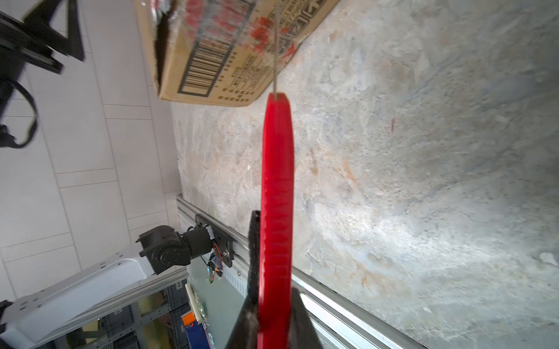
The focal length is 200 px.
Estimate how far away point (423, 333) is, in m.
0.17
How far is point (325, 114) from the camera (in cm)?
20.7
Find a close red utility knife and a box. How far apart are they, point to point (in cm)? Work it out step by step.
Close red utility knife: at (268, 313), depth ≈ 7.0 cm
Box: at (208, 46), depth ≈ 17.7 cm
Gap in the image plane ≈ 17.1 cm
Depth gap = 17.7 - 7.0 = 10.7 cm
Total distance = sqrt(gap in the image plane^2 + depth gap^2) = sqrt(17.1^2 + 10.7^2) = 20.2 cm
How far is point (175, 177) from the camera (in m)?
0.72
